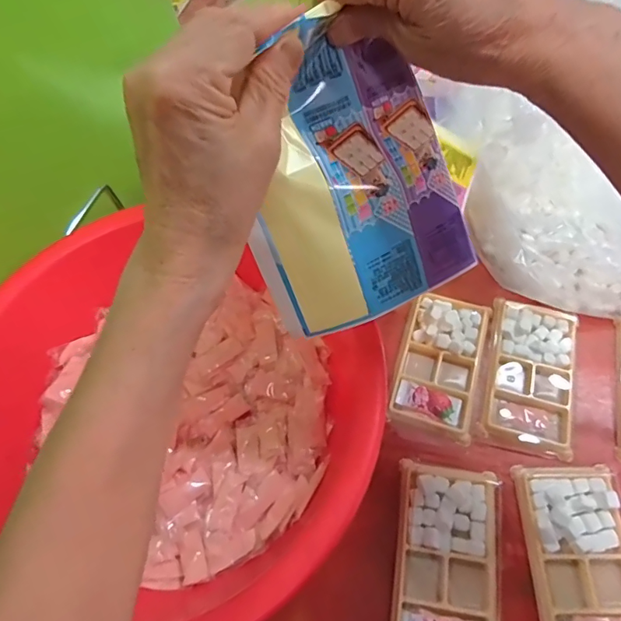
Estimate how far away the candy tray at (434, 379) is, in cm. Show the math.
Edges: (448, 297), (424, 440)
Physical size: about 13.7 cm
Size in the image = sqrt((448 - 424)^2 + (440 - 297)^2) = 145 px
Focal length: about 460 px
Distance from the camera = focal length * physical size / size in the image = 460 * 13.7 / 145 = 43.5 cm
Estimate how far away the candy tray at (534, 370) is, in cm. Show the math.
Edges: (541, 307), (524, 452)
Physical size: about 13.5 cm
Size in the image = sqrt((541 - 524)^2 + (452 - 307)^2) = 146 px
Distance from the camera = focal length * physical size / size in the image = 460 * 13.5 / 146 = 42.5 cm
